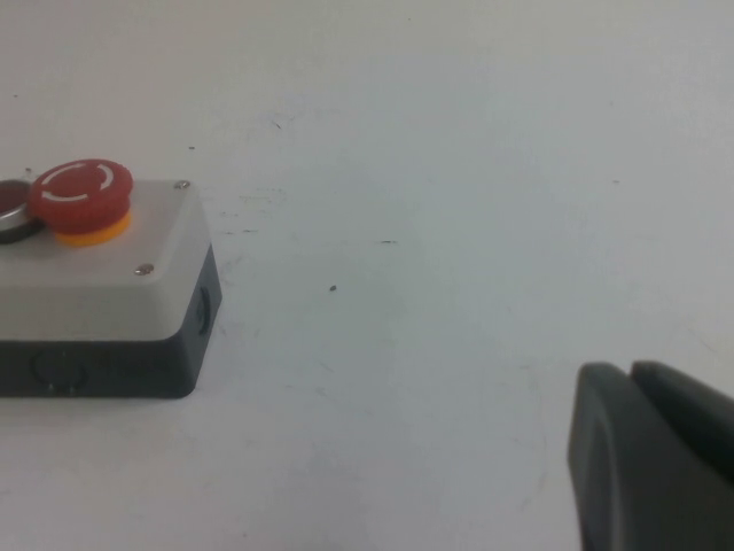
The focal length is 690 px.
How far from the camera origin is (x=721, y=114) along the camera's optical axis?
46.6 cm

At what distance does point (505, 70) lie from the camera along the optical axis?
534mm

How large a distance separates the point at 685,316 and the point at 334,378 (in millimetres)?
165

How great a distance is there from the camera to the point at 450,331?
32.2 cm

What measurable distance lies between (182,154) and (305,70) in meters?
0.14

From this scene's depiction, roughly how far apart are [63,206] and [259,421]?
11.4 centimetres

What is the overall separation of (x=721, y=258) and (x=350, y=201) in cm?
19.9

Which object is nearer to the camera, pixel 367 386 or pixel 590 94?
pixel 367 386

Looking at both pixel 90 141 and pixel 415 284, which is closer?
pixel 415 284

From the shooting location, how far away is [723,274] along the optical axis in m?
0.34

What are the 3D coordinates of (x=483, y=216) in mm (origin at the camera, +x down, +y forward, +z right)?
(-38, 390, 71)

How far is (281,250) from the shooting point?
37.4cm

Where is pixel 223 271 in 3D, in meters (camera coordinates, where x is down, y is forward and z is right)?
(-0.006, 0.362, -0.070)

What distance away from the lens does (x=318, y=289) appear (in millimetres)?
348

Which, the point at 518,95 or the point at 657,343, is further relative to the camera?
the point at 518,95

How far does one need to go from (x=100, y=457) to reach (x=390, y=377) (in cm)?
12.2

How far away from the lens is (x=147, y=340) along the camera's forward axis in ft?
0.91

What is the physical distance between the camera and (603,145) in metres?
0.44

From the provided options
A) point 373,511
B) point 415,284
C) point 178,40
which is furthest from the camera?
point 178,40

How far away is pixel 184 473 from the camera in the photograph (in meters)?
0.27

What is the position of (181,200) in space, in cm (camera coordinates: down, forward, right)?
(-3.6, 30.3, -7.7)

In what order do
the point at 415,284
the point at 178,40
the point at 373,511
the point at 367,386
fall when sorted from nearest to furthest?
the point at 373,511 < the point at 367,386 < the point at 415,284 < the point at 178,40

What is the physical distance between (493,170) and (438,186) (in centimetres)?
3.8
